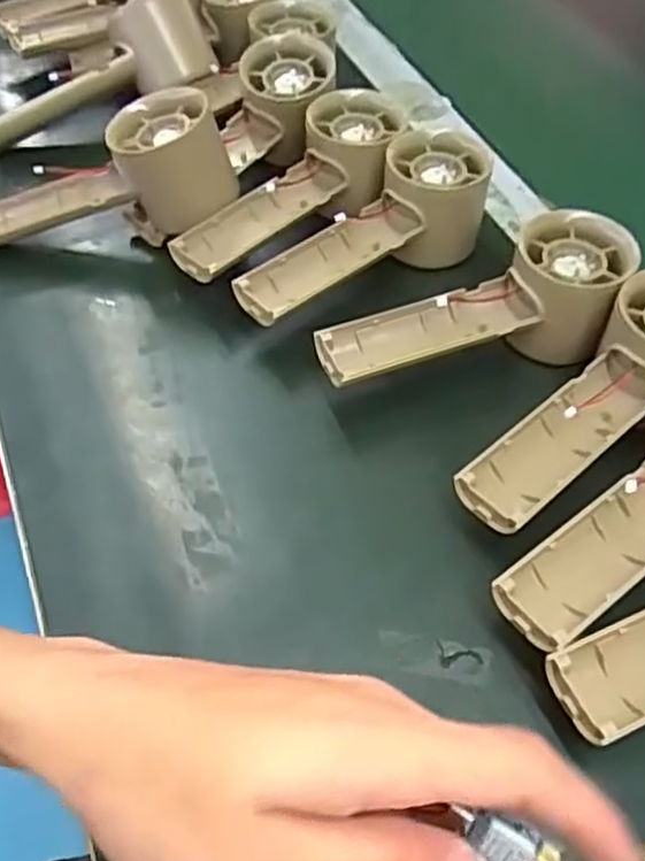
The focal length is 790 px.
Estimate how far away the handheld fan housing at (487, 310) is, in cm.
38.7
